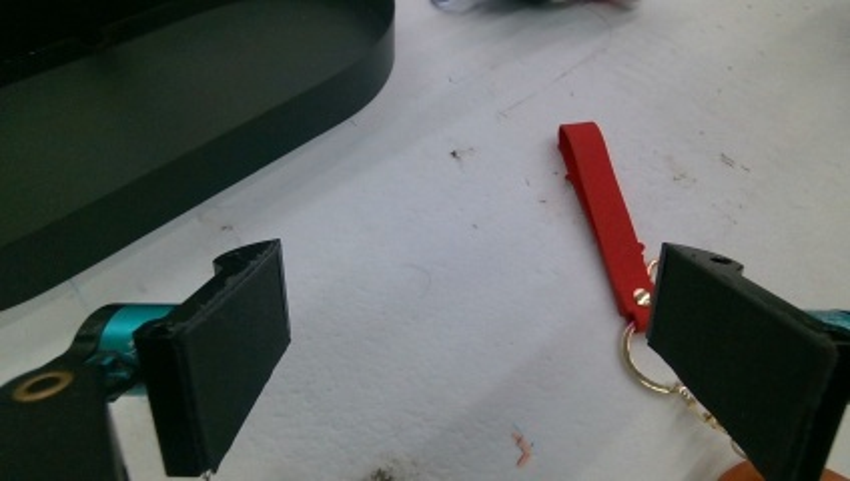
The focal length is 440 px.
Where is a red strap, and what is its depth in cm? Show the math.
Location: (592, 175)
Edges: (594, 230), (628, 218)
Size in pixels = sqrt((628 - 594)**2 + (230 - 218)**2) = 36 px
True size ~ 1.7 cm
Distance from the camera = focal length * true size / size in pixels = 440 * 1.7 / 36 = 20.8 cm
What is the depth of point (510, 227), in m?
0.203
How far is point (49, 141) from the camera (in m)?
0.215
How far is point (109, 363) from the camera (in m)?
0.066
